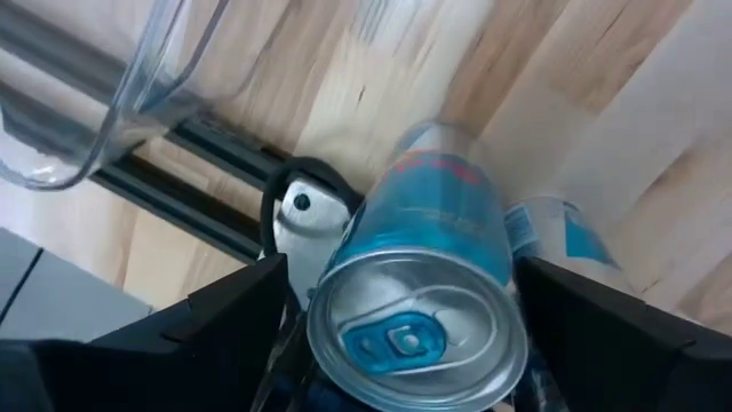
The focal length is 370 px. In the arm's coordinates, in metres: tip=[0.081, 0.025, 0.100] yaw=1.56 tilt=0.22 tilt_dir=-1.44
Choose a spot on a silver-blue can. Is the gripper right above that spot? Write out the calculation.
Silver-blue can: at (418, 309)
Spot straight below the gripper: (430, 172)
Gap right in the picture ≈ 0.007 m (measured in the arm's xy plane; from this camera angle, the point appears left of the landing spot)
Gap up in the picture ≈ 0.005 m (measured in the arm's xy plane; from this camera angle, the point appears below the landing spot)
Picture right, in the arm's axes = (cos(yaw), sin(yaw)) = (cos(1.56), sin(1.56)) = (0.011, 1.000)
Picture up, in the arm's axes = (-sin(yaw), cos(yaw)) = (-1.000, 0.011)
Move = gap right × picture right + gap up × picture up = 0.007 × (0.011, 1.000) + 0.005 × (-1.000, 0.011) = (-0.005, 0.007) m
Target = tip + move = (0.081, 0.025) + (-0.005, 0.007) = (0.076, 0.032) m
Length of the move = √((-0.005)² + 0.007²) = 0.009 m
Lined up (within 0.02 m)? 0.009 < 0.02, so yes
